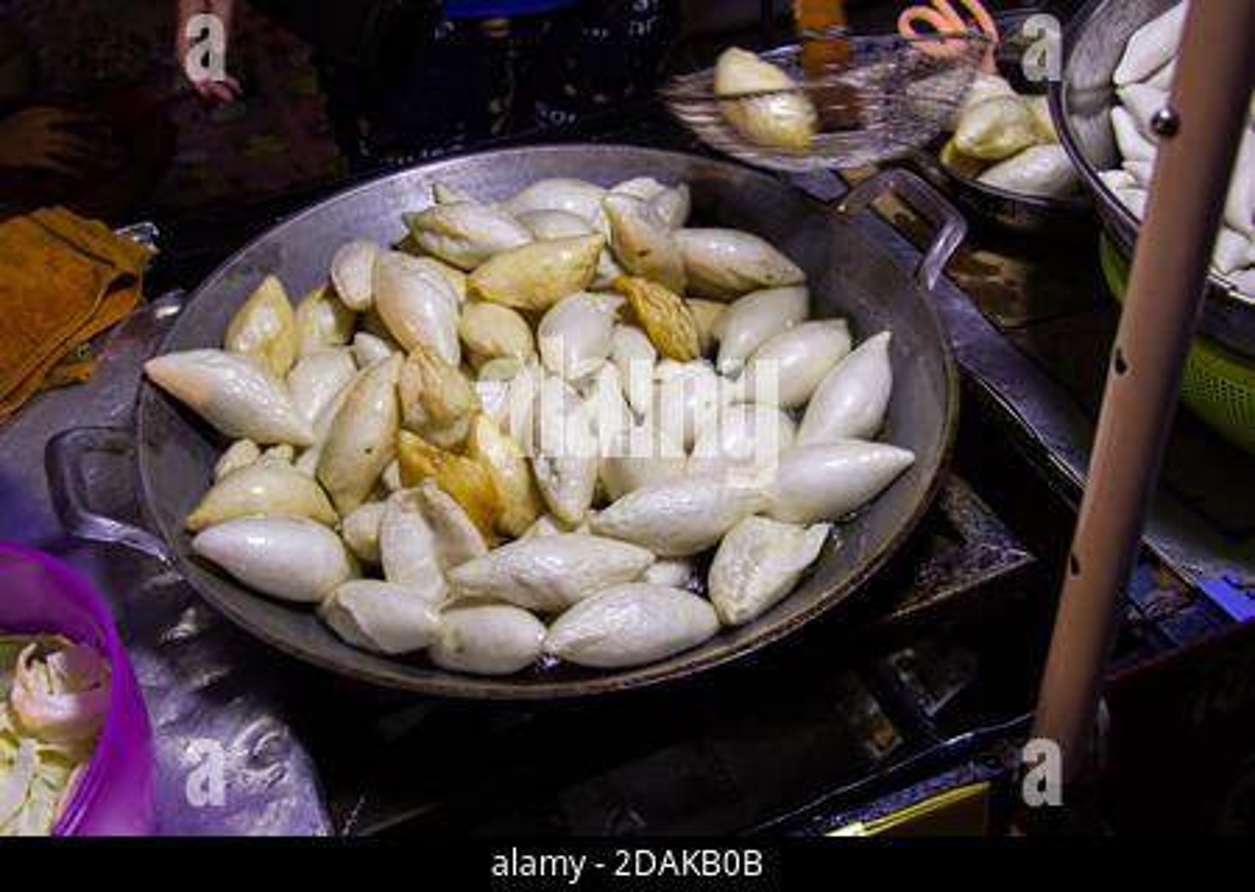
What is the longest dimension of the white fish cake at column 550, row 570? [centimeters]
11.8
More than 10 cm wide: is that true of the fried fish dumpling at column 631, row 625?
no
Which would be longer on a tape measure, the pan of dumplings on stove at column 542, row 422 or the fried fish dumpling at column 631, row 625?
pan of dumplings on stove
Please work out how wide the white fish cake at column 550, row 570 is. [centimeters]
4.4
how far away is the metal strainer basket at column 849, row 101 from the camera in this shot
[centimeters]
123.5
